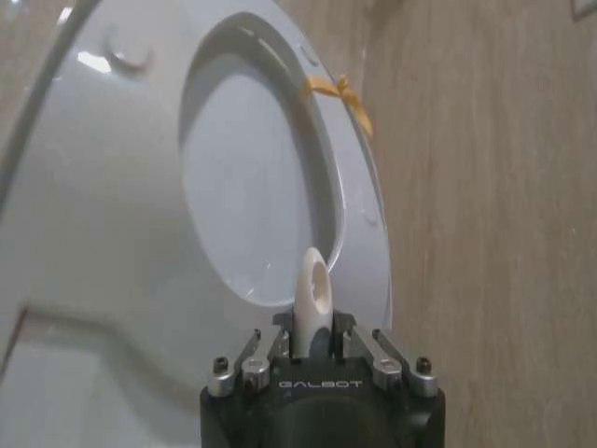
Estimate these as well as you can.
Camera-to-spot at (158, 28) range, in cm? Just the number. Answer: 28.8
Need depth of the spot at (156, 399) from the camera. Use cm. Just the number. Answer: 26.3
depth of the spot at (539, 132)
Use cm. Just the number. Answer: 55.5
Checking: how far is the spot at (118, 137) from my camera right now, in cm? Just the number. Answer: 23.1
Give an estimate of the distance between the spot at (539, 132) and the spot at (580, 90). Use cm. Just the number. Answer: 7.3
Tell me the distance between the camera and the spot at (395, 359). Use cm. Just the number. Answer: 12.8
Distance from camera: which is greater, the spot at (580, 90) or the spot at (223, 282)? Answer: spot at (580, 90)
